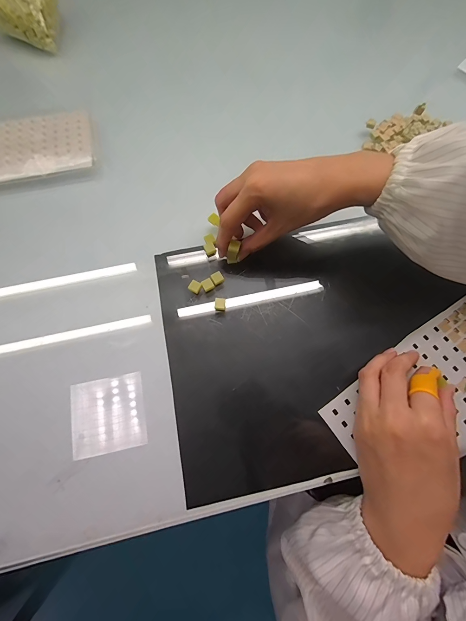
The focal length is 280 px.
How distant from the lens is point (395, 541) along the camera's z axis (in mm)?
197

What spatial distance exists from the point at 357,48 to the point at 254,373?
2.558ft

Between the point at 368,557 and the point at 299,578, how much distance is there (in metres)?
0.078

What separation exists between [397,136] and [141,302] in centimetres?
92.6

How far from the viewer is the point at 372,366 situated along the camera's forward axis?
0.767 ft

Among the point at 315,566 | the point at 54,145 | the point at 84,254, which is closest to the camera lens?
the point at 315,566

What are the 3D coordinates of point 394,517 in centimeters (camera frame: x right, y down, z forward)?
(11.3, 14.5, 19.4)

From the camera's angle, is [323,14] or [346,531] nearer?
[346,531]

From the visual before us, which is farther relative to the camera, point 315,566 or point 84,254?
point 84,254

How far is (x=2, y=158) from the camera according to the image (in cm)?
33.1

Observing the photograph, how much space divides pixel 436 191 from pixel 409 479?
20.2 centimetres

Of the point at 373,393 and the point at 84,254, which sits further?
the point at 84,254

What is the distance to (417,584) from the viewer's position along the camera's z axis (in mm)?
188

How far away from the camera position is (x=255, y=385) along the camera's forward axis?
1.795ft

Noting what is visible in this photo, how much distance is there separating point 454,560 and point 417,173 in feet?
1.261

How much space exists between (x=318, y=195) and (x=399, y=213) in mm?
65

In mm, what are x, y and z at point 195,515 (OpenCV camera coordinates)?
(-30, 162, 218)

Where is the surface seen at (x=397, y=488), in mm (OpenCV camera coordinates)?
(115, 124, 193)

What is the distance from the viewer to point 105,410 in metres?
2.329

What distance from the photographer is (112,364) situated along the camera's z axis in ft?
7.871

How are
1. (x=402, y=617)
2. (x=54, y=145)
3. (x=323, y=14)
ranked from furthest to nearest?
(x=323, y=14) > (x=54, y=145) > (x=402, y=617)

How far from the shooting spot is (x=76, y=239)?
3.118 feet

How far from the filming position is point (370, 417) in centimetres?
21.2
